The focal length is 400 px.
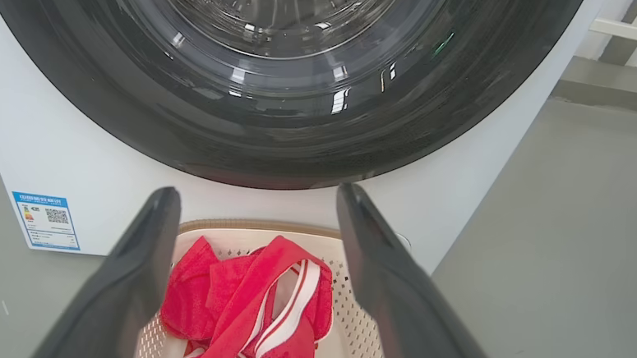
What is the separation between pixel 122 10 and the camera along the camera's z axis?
317mm

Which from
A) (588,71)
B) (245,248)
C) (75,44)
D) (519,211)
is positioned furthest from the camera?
(588,71)

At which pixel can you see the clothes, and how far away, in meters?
(247, 324), 0.398 meters

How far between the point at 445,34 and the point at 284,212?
276mm

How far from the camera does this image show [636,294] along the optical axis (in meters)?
0.735

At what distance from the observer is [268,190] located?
1.565 ft

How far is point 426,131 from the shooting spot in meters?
0.394

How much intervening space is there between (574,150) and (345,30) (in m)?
0.900

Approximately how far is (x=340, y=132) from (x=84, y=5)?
25.4 cm

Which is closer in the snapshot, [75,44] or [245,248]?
[75,44]

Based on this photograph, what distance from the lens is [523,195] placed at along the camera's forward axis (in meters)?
0.873

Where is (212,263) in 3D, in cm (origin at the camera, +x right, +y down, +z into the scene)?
(-12.0, 9.6, 45.9)

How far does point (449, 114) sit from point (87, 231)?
0.458 meters

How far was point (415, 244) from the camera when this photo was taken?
1.850 ft

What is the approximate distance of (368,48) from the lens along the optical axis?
386 mm

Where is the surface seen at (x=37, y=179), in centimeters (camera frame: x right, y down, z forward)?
(-33.0, 0.3, 44.0)

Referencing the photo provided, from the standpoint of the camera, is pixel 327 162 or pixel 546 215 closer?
pixel 327 162

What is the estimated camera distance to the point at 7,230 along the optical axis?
546mm
